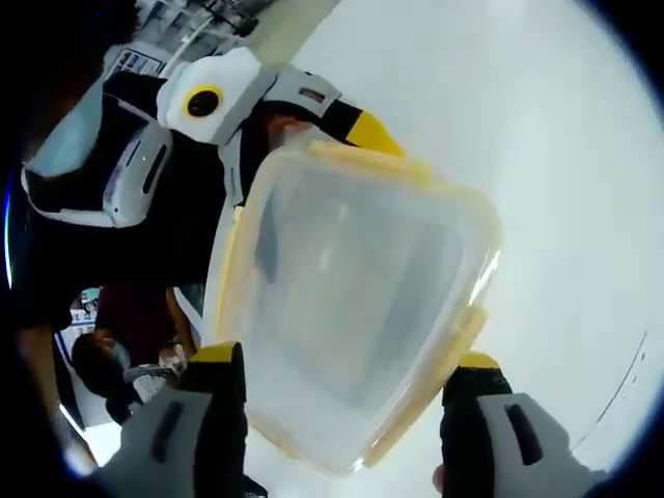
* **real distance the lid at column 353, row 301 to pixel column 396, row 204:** 8.5 cm
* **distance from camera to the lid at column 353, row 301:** 17.7 cm
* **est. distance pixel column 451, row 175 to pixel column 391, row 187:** 5.0 cm
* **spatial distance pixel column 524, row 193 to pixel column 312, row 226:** 18.4 cm
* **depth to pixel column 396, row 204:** 16.4 cm
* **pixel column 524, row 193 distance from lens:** 12.3 cm
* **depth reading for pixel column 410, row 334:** 15.7 cm
